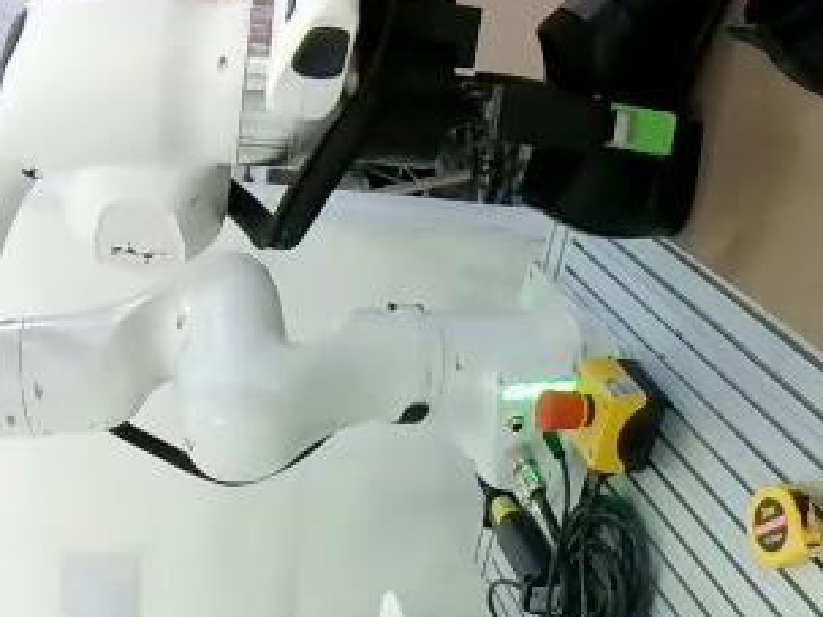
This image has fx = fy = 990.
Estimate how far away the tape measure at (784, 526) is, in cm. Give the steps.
Actual span ≈ 5.8 cm
Endpoints: (774, 485), (794, 564)
Span in pixels = √((794 - 774)² + (564 - 485)²) = 81 px
Distance from the camera = focal length · actual span / span in pixels = 990 · 5.8 / 81 = 70.9 cm
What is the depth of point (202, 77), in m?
0.431
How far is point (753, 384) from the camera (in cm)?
75.0
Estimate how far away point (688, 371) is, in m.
0.833
